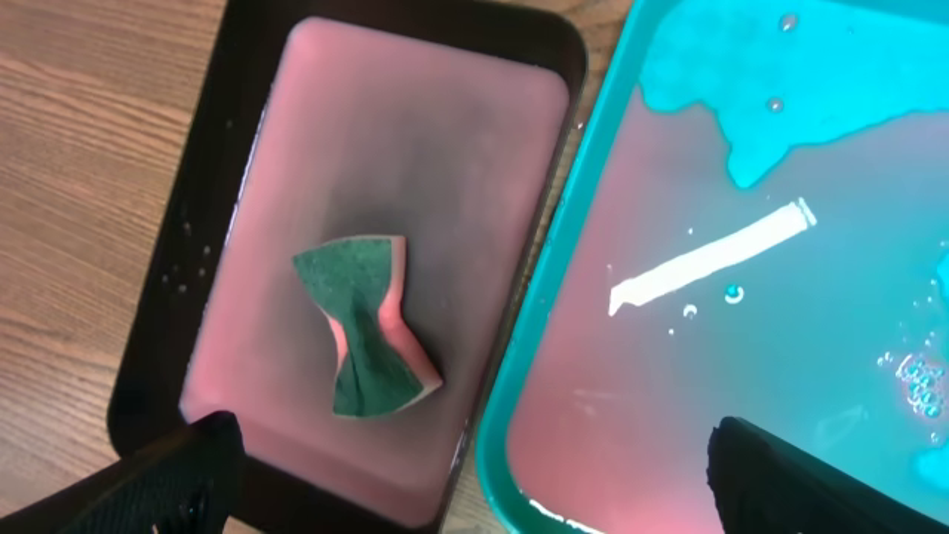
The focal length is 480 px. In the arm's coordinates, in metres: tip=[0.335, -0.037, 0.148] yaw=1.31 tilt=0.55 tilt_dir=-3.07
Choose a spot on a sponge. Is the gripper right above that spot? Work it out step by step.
Sponge: pixel (350, 272)
Spot straight below the gripper: (531, 353)
Gap right in the picture ~ -0.085 m
Gap up in the picture ~ 0.039 m
Picture right, in the arm's axes = (cos(yaw), sin(yaw)) = (cos(1.31), sin(1.31)) = (0.258, 0.966)
Picture up, in the arm's axes = (-sin(yaw), cos(yaw)) = (-0.966, 0.258)
Move = gap right * picture right + gap up * picture up = -0.085 * (0.258, 0.966) + 0.039 * (-0.966, 0.258) = (-0.060, -0.072) m
New position = tip + move = (0.335, -0.037) + (-0.060, -0.072) = (0.275, -0.109) m
Distance to move = sqrt((-0.060)**2 + (-0.072)**2) = 0.094 m
Lined up (within 0.02 m)? 0.094 >= 0.02, so no
